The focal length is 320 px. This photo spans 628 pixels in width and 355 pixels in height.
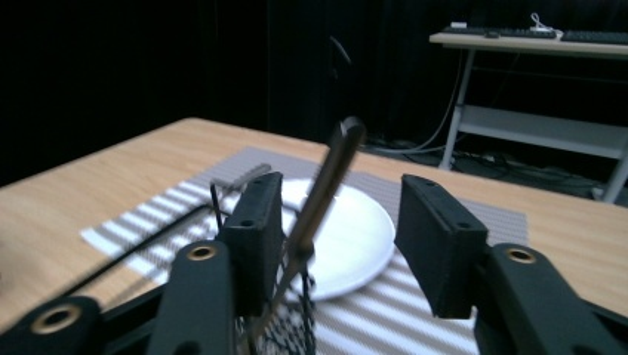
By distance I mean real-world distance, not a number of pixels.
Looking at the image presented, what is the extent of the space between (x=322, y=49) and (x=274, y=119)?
42.1 centimetres

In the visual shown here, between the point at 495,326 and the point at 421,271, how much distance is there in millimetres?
23

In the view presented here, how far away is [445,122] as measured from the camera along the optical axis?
1939 mm

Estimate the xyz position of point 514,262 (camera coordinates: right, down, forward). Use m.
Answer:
(0.041, 0.017, 0.064)

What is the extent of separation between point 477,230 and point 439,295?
0.018 m

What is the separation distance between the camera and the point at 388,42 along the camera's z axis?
6.493ft

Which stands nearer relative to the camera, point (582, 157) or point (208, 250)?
point (208, 250)

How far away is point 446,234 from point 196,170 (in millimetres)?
491

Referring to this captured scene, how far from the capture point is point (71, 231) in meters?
0.381

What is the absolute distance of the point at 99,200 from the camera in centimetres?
43.8

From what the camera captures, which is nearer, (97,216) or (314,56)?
(97,216)

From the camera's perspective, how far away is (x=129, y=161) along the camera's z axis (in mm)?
538

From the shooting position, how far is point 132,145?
1.965 ft

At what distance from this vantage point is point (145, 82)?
1391mm

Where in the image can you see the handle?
[326,185]

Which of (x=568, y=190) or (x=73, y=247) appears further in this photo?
(x=568, y=190)

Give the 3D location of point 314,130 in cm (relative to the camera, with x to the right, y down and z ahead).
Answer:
(1.1, -25.5, 171.3)

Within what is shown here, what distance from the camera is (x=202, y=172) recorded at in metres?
0.508
